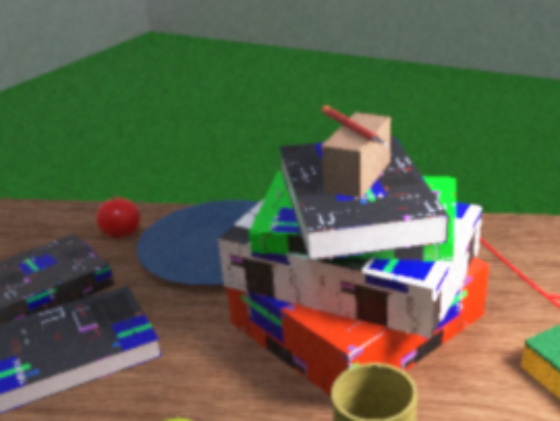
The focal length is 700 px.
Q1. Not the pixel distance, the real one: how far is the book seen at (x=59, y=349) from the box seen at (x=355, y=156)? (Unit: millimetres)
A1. Approximately 397 millimetres.

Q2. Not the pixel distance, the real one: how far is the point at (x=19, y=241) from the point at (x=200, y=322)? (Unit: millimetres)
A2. Approximately 355 millimetres.

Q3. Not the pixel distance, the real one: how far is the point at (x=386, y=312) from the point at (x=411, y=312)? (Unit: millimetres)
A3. Approximately 28 millimetres.

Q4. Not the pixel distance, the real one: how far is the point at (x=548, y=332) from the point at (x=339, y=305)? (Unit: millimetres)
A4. Approximately 237 millimetres.

